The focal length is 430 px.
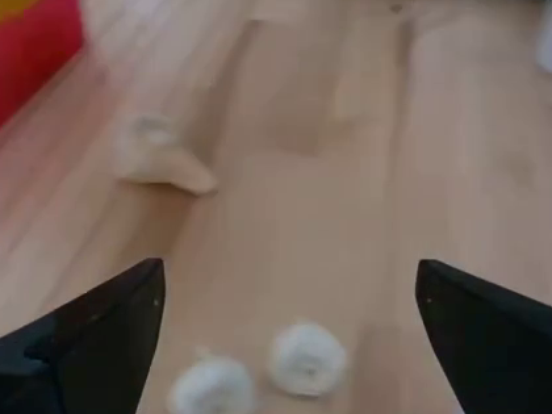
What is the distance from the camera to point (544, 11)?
1.326 ft

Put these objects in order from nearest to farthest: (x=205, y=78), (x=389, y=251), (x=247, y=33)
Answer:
(x=389, y=251), (x=205, y=78), (x=247, y=33)

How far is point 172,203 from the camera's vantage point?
0.860 ft

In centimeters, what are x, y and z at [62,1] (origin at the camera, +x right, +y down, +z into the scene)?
(-15.9, -15.3, 30.9)

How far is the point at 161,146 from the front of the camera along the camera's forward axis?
0.831 feet

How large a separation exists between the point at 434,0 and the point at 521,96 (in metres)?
0.143

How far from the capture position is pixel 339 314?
22.2 centimetres

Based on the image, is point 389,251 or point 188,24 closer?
point 389,251

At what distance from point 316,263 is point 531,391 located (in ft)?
0.559

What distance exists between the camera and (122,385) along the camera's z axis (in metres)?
0.081

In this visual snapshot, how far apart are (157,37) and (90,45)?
0.187 feet

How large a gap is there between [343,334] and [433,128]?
0.170 metres

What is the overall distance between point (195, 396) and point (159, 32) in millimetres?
311

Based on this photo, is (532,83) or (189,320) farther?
(532,83)

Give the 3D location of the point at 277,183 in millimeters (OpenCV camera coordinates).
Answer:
(1, -15, 273)

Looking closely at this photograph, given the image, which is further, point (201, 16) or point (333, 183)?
point (201, 16)

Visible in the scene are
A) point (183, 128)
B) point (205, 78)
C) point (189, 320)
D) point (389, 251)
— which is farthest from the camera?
point (205, 78)

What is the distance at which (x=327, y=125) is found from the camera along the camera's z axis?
1.002ft

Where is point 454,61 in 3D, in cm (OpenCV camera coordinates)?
(14.6, -12.0, 35.4)

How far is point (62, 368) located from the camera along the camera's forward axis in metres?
0.060

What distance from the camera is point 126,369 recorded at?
0.269ft

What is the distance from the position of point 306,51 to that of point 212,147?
0.432 feet

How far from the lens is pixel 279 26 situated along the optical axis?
1.240ft
